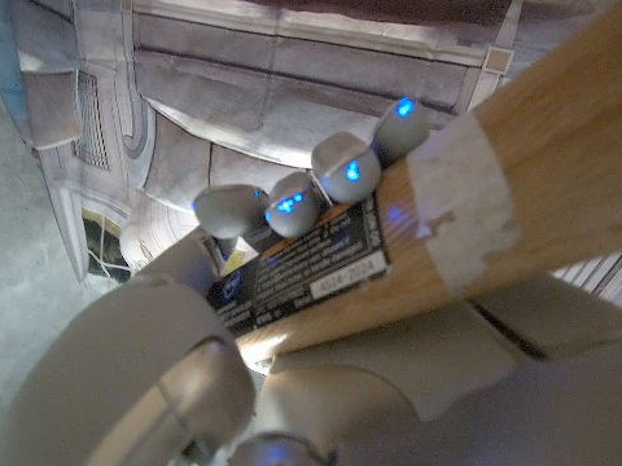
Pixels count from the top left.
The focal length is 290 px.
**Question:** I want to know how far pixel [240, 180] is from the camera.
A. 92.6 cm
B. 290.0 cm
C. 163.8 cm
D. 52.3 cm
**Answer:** D. 52.3 cm

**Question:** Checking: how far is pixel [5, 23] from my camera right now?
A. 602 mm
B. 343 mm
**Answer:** A. 602 mm

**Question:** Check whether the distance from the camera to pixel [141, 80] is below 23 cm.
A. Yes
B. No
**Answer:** B. No

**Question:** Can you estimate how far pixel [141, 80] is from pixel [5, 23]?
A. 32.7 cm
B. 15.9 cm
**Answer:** A. 32.7 cm

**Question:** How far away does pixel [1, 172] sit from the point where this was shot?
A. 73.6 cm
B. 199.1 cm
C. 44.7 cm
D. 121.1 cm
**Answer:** A. 73.6 cm

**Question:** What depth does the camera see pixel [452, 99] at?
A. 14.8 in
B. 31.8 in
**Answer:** A. 14.8 in

